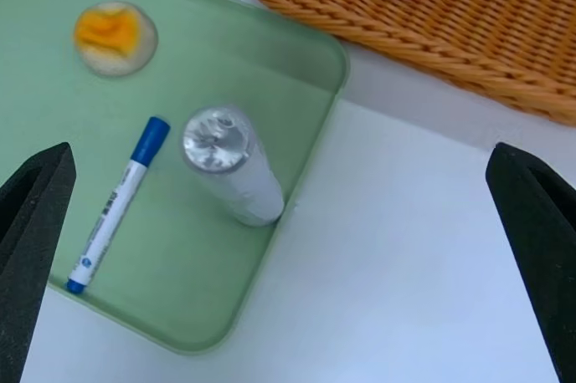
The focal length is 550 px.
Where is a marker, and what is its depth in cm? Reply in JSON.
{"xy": [155, 134], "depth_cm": 42.2}
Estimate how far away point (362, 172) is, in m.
0.407
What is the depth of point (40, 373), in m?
0.402
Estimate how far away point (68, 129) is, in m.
0.448
